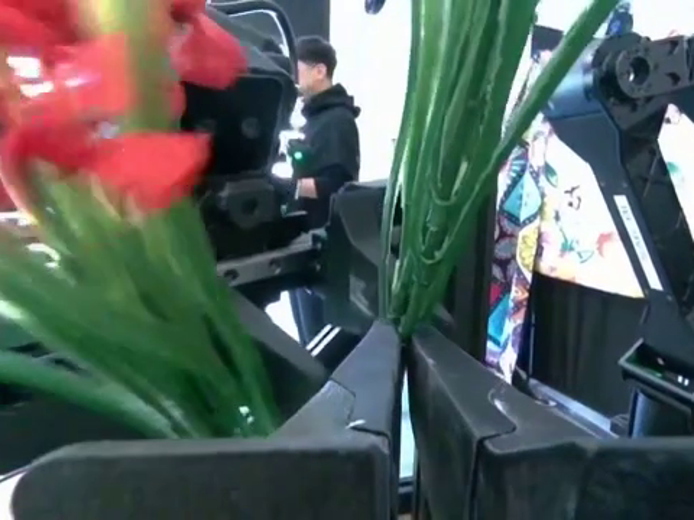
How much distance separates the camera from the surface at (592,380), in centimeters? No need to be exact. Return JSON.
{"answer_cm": 214}
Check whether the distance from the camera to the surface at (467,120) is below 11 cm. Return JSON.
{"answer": true}
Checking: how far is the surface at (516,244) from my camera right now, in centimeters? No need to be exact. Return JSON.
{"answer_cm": 245}
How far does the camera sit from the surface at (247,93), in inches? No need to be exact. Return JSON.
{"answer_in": 7}
